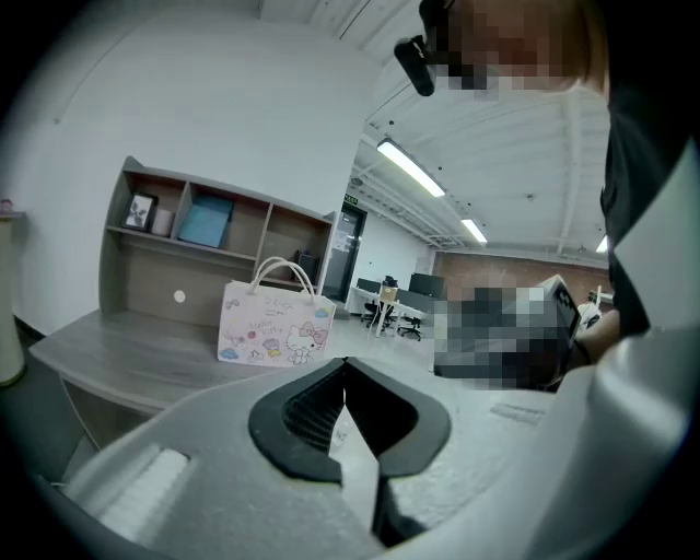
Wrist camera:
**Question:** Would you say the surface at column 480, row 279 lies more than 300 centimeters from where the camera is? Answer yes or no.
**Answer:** yes

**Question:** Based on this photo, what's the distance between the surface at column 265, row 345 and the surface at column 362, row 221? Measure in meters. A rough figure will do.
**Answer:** 4.04 meters

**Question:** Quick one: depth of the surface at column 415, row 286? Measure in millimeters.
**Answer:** 2745 millimeters

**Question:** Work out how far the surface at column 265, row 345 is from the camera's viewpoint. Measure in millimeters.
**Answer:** 475 millimeters

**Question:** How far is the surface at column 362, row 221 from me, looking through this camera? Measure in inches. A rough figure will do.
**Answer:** 162 inches

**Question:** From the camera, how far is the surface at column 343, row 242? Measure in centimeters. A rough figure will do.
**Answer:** 400 centimeters

